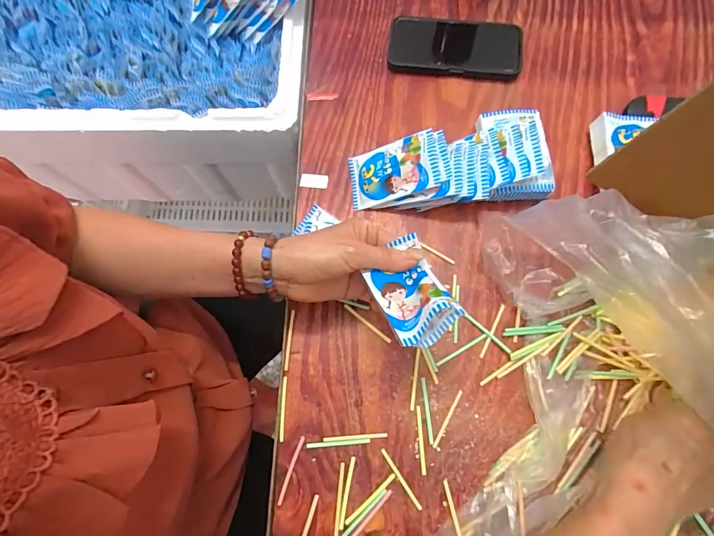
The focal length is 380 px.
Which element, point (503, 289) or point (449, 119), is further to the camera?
point (449, 119)

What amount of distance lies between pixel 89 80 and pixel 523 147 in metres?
0.56

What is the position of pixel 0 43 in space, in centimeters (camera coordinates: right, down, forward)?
(-50.6, -31.9, 53.7)

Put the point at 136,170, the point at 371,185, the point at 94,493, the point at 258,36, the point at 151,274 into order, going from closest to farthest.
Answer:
the point at 94,493 → the point at 151,274 → the point at 371,185 → the point at 258,36 → the point at 136,170

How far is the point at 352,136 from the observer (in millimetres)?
470

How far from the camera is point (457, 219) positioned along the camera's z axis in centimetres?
43.4

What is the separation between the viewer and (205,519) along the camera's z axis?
0.37 meters

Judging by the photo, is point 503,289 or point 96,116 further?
point 96,116

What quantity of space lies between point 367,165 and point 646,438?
14.17 inches

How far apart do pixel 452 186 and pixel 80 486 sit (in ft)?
1.22

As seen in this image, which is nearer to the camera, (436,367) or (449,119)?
(436,367)

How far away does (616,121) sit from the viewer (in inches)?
17.09

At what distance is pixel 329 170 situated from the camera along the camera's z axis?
0.46 meters

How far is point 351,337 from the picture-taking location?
398 mm

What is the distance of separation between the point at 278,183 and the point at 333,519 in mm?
465

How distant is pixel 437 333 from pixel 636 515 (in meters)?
0.17

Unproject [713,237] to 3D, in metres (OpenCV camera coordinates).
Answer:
(0.283, -0.024, 0.300)

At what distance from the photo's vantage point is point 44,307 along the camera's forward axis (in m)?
0.20

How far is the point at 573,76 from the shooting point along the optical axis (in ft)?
1.56

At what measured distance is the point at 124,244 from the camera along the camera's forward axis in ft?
1.08

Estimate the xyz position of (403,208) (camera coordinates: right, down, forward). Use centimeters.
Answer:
(5.4, -6.8, 43.3)

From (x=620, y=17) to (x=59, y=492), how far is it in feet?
2.40

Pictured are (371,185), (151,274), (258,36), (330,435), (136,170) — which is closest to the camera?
(151,274)
